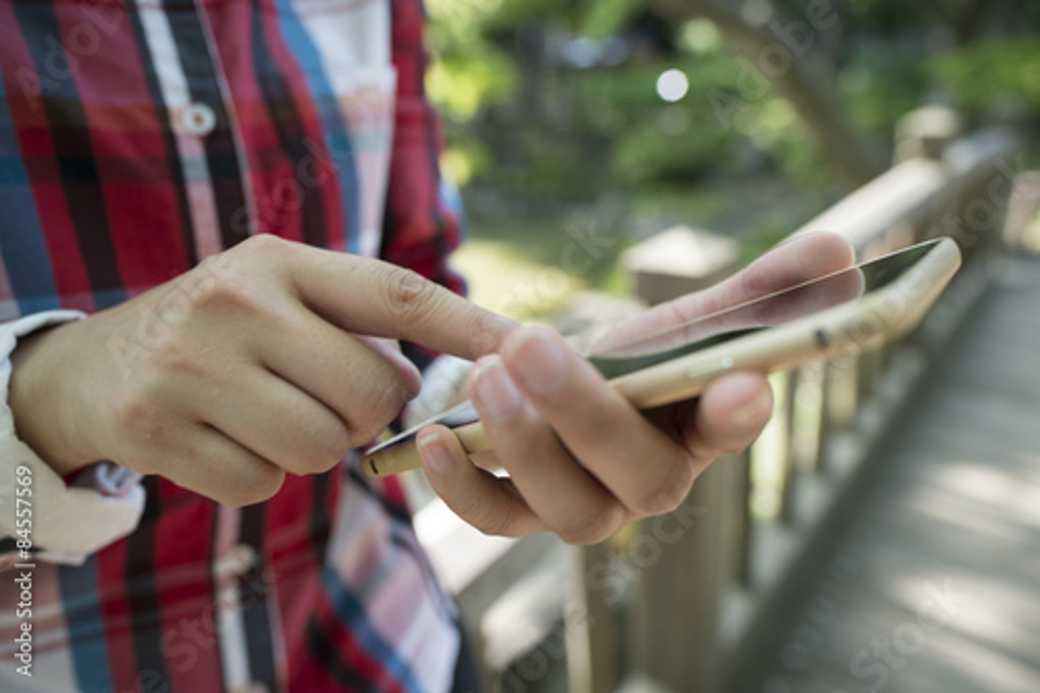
The distance between the camera and the smartphone at (737, 338) comes out to 9.1 inches.
